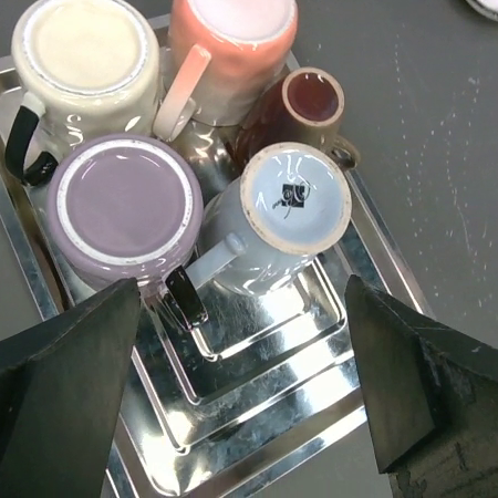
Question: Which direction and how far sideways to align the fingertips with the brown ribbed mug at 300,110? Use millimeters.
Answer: It comes to 36 mm right.

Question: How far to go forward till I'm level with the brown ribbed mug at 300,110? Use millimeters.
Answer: The brown ribbed mug at 300,110 is 148 mm ahead.

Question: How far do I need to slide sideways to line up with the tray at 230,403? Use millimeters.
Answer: 6 mm left, approximately.

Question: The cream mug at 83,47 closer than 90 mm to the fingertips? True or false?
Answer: false

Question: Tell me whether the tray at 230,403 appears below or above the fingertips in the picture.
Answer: In the picture, the tray at 230,403 is below the fingertips.

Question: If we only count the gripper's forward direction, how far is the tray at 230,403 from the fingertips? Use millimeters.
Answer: That'd be 20 mm.

